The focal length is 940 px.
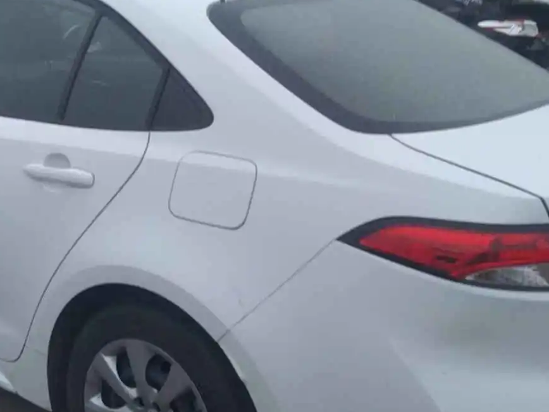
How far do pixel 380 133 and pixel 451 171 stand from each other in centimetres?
22

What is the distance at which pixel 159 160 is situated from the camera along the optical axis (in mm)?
2488

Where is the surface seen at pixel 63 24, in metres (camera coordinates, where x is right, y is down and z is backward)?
(-0.66, -0.57, -2.89)

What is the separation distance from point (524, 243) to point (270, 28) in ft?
3.23

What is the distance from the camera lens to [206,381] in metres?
2.42

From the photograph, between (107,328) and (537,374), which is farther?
(107,328)

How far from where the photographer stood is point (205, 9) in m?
2.66

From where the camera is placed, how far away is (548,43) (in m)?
8.78

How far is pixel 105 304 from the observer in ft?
8.66

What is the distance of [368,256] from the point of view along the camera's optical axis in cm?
216

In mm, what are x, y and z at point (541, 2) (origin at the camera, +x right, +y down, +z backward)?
(2424, -1860, -8932)

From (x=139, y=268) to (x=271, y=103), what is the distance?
21.8 inches

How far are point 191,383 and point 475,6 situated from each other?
22.3 ft

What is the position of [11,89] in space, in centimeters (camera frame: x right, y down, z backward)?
(-84, -37, -292)

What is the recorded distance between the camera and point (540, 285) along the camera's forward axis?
7.01 feet

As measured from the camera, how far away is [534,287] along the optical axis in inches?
84.0

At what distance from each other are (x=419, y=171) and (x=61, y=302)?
1136 millimetres

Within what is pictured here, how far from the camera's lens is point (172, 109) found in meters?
2.54

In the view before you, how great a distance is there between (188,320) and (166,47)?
0.76m
